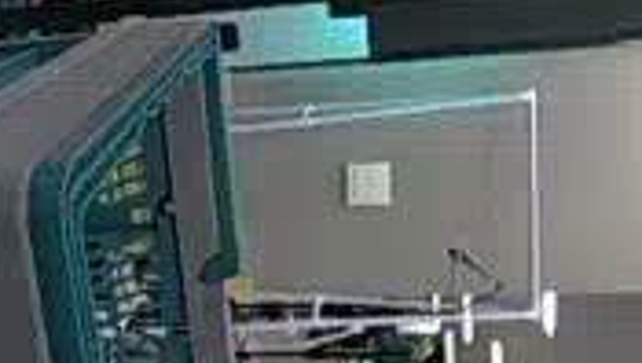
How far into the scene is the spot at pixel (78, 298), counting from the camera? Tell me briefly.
0.23 m or so.
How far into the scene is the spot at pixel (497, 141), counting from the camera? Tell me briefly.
2.33 m or so.
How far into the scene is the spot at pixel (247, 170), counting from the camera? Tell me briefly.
2.38 m or so.
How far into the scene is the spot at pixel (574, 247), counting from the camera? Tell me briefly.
2.41 m or so.
